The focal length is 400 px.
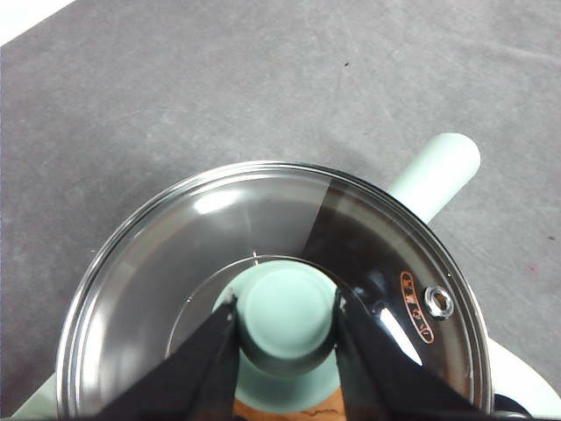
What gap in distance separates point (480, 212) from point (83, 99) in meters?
0.377

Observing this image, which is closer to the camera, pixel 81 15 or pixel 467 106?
pixel 467 106

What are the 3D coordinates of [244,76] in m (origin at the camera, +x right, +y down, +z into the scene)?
(-0.043, -0.135, 0.403)

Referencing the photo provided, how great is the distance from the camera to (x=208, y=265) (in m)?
0.183

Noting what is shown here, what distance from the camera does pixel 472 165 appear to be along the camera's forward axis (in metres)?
0.228

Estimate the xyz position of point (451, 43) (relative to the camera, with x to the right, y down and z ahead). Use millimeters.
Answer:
(182, -185, 441)

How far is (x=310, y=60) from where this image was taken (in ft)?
1.371

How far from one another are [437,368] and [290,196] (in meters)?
0.094

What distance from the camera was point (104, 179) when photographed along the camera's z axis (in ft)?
1.119

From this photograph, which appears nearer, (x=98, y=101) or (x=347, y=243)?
(x=347, y=243)

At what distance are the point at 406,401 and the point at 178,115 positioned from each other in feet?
1.154

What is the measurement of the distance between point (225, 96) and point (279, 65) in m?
0.069

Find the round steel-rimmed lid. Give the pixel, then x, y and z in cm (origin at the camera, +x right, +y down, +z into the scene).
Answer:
[263,289], at (-0.7, 2.2, 11.2)

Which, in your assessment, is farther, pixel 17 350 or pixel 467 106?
pixel 467 106

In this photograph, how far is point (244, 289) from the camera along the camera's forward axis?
115mm

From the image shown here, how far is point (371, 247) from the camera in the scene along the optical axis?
0.180 metres

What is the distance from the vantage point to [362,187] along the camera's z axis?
18.2 cm

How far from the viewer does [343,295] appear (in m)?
0.116
